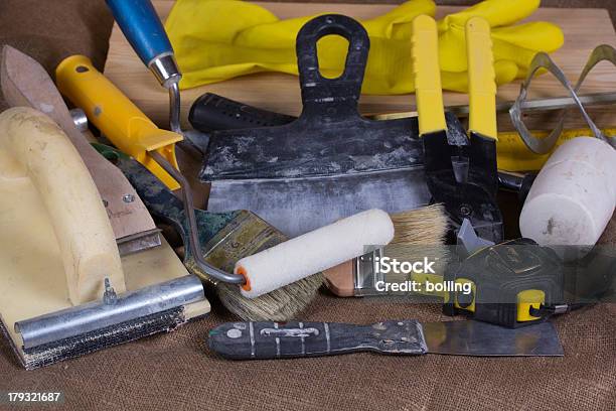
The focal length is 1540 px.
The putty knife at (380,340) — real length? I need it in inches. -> around 8.1 inches
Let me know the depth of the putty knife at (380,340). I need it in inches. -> around 35.8 inches
